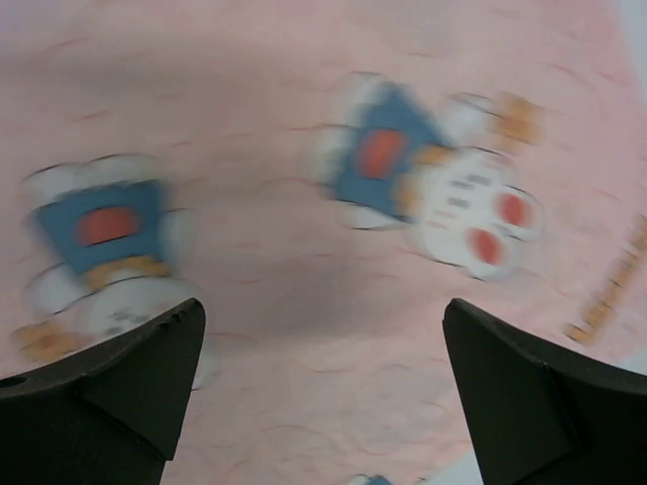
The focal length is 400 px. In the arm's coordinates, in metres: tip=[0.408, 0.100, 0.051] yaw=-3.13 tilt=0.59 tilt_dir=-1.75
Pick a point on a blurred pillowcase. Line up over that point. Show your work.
Blurred pillowcase: pixel (304, 304)
Spot straight below the gripper: (310, 256)
Gap right in the image ~ -0.003 m
Gap up in the image ~ -0.028 m
Image right, in the arm's axes = (cos(yaw), sin(yaw)) = (cos(-3.13), sin(-3.13)) = (-1.000, -0.012)
Image up, in the arm's axes = (-sin(yaw), cos(yaw)) = (0.012, -1.000)
Move = gap right * image right + gap up * image up = -0.003 * (-1.000, -0.012) + (-0.028) * (0.012, -1.000) = (0.003, 0.028) m
Goal = tip + move = (0.408, 0.100) + (0.003, 0.028) = (0.411, 0.128) m
Length of the move = sqrt(0.003**2 + 0.028**2) = 0.028 m
Lined up to begin with (within 0.02 m)? 0.028 >= 0.02, so no
